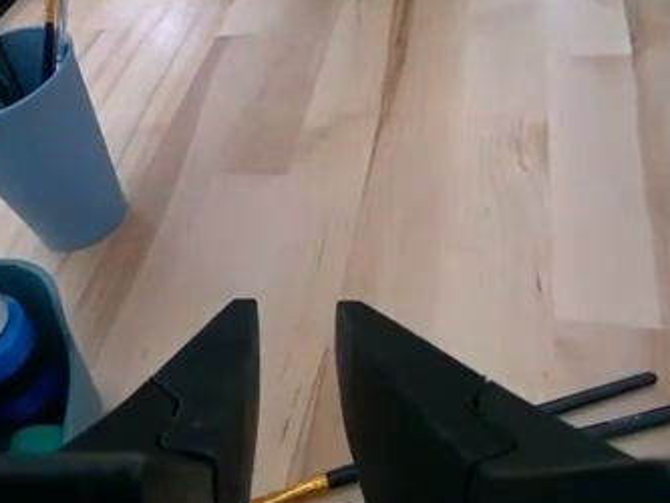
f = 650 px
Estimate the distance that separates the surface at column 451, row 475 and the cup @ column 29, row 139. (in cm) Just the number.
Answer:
28.7
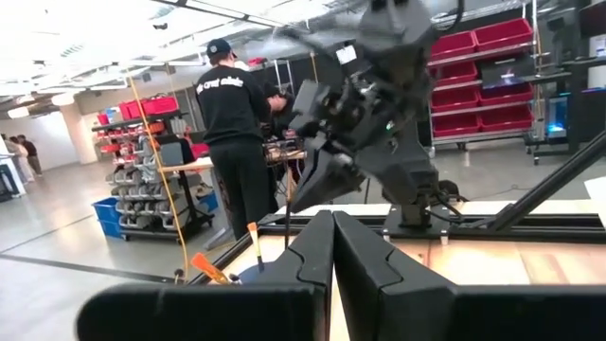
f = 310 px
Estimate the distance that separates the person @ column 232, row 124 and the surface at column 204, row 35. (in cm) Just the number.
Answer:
380.8
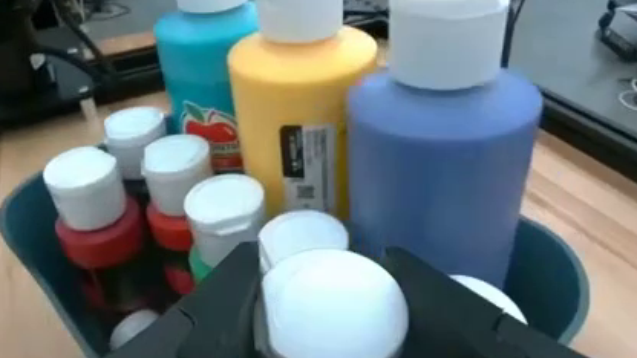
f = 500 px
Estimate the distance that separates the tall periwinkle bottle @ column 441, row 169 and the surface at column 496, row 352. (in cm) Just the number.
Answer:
5.9
